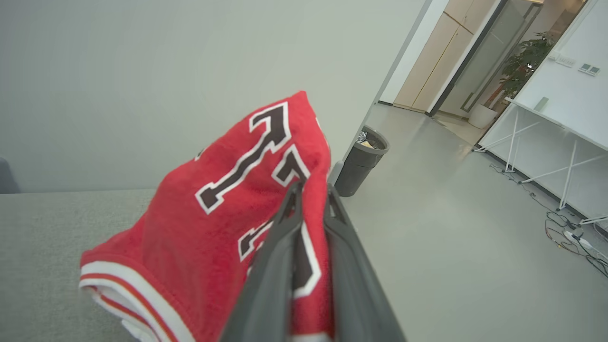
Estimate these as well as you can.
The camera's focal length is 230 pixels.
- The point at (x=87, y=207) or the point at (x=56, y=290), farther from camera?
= point at (x=87, y=207)
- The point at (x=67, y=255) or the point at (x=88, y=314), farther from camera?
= point at (x=67, y=255)
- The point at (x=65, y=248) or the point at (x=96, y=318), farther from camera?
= point at (x=65, y=248)
